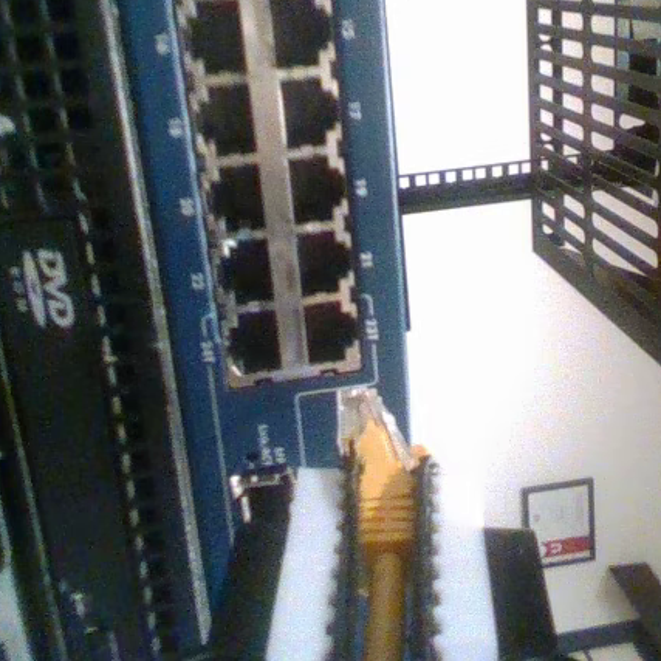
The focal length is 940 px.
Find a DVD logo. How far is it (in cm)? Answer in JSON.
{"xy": [50, 304], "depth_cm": 15.6}
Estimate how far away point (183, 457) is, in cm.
17.6
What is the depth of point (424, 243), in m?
2.655
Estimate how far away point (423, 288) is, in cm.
269.4
